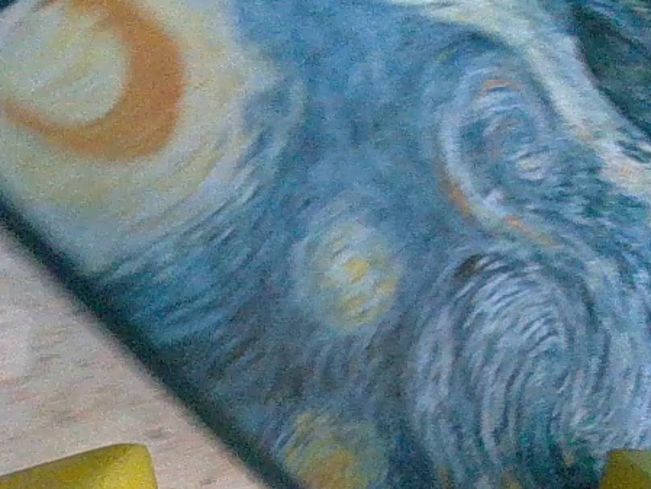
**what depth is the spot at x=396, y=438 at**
Its depth is about 15.6 centimeters.

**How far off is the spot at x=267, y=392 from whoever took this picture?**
14.6 centimeters.

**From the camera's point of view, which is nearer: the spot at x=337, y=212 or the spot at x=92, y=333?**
The spot at x=92, y=333 sits closer.

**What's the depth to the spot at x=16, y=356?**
It's about 12.7 centimeters away.

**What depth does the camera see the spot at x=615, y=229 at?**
Roughly 19.3 centimeters.

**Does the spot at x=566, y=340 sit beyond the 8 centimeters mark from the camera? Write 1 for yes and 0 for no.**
1

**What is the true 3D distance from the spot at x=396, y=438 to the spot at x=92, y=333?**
Somewhere around 8.5 centimeters.

